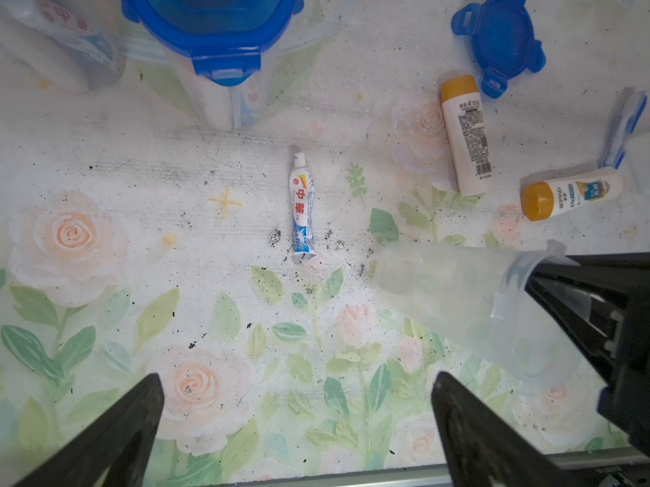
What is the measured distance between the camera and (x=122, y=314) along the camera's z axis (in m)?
0.244

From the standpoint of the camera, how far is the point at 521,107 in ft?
1.164

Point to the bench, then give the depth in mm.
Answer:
(67,147), 224 mm

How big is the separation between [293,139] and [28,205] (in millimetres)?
247

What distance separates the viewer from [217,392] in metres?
0.272

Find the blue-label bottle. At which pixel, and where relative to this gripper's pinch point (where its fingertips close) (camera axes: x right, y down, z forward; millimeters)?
(571, 193), offset (297, -104, 253)

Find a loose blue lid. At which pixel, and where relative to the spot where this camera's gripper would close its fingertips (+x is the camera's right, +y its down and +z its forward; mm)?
(500, 42), offset (210, -267, 235)

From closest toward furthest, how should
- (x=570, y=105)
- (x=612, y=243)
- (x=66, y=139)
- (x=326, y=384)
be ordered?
(x=66, y=139) < (x=326, y=384) < (x=570, y=105) < (x=612, y=243)

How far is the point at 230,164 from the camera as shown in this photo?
26.3 cm

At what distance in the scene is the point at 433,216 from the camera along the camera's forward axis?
0.329 metres

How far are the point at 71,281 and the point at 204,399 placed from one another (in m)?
0.164

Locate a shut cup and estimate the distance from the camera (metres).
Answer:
(211, 37), 0.121 metres

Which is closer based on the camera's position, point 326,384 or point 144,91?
point 144,91

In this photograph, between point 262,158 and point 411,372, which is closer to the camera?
point 262,158

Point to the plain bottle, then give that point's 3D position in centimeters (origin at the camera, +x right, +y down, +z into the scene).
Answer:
(465, 135), at (14.9, -11.0, 30.7)

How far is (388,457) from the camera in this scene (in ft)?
1.086

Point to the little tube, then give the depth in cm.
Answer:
(302, 206), 26.8 cm

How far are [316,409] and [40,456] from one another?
260mm

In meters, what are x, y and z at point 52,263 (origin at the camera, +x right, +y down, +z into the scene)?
(-0.247, 0.017, 0.226)

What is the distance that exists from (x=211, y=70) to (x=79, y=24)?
13.6 cm

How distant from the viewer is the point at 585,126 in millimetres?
383

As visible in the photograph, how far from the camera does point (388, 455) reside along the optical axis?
331 mm

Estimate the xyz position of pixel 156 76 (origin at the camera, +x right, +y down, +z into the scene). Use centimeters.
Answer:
(-15.9, -14.7, 24.0)
